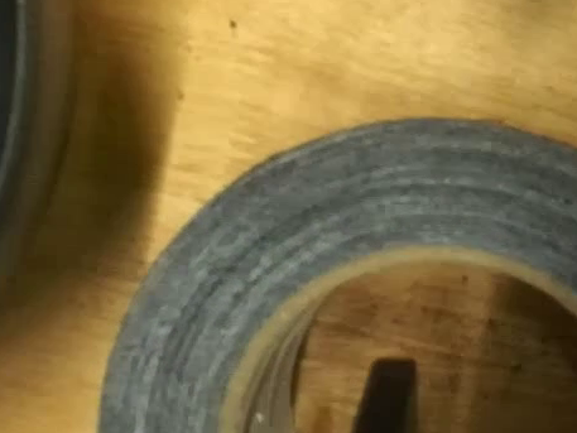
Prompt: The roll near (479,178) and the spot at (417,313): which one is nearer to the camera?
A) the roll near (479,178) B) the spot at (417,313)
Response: A)

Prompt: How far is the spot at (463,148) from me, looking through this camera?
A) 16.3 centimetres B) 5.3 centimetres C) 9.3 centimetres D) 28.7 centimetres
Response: A)

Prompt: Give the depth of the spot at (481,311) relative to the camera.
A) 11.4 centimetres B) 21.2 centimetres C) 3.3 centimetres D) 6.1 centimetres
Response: B)

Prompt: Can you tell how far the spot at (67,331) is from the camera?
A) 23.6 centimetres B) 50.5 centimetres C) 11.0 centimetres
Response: A)

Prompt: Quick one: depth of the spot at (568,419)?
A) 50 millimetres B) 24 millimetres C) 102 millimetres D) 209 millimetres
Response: D)

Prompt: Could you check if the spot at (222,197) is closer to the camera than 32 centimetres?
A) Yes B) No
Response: A)

